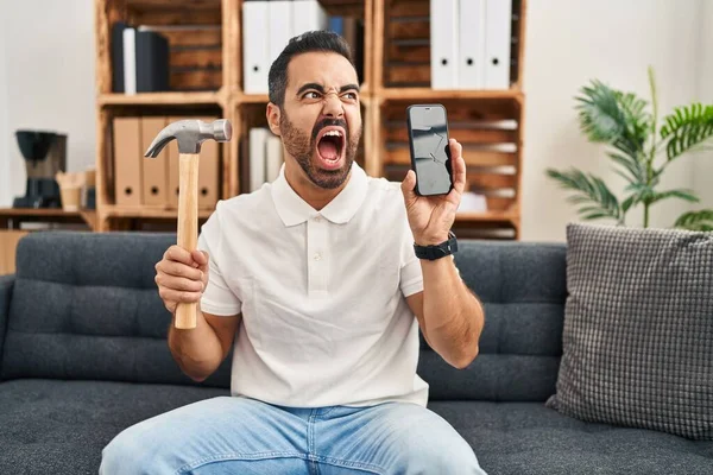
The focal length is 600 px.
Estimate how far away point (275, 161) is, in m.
2.402
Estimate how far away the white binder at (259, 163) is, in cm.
240.8
